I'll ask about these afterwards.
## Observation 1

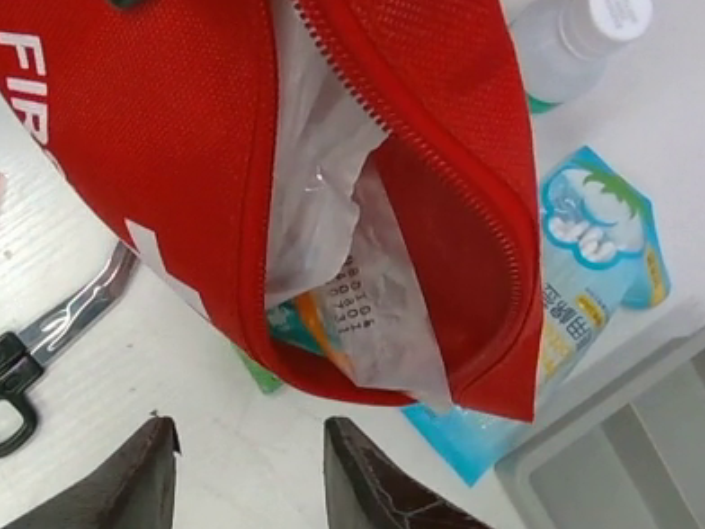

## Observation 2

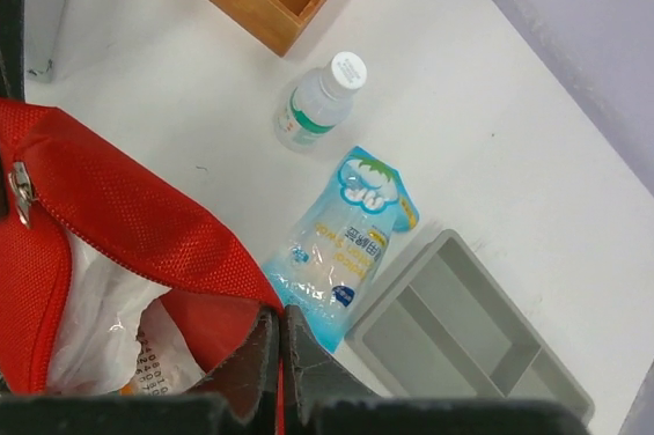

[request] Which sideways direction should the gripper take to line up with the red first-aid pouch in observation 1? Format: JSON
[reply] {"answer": "left"}
